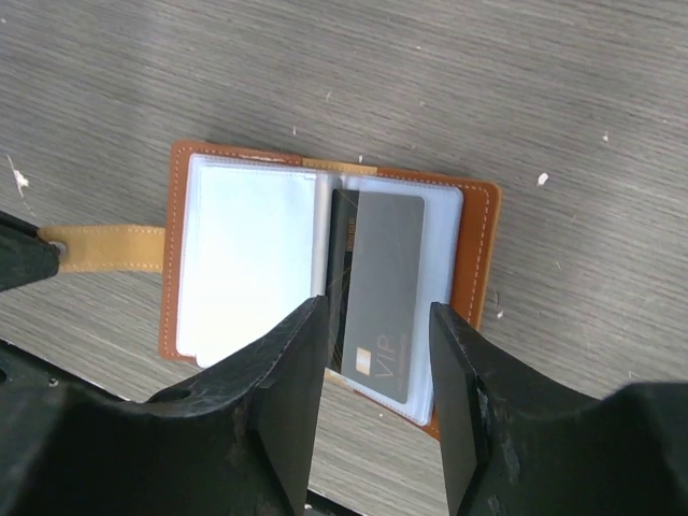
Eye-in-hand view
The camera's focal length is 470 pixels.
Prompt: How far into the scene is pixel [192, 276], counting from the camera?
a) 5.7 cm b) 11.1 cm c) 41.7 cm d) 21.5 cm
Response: d

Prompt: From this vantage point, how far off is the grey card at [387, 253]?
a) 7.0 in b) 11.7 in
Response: a

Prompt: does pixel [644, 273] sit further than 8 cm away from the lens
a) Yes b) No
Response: a

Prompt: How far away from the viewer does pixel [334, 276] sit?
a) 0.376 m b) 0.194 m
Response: b

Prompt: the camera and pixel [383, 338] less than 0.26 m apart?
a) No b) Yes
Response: b

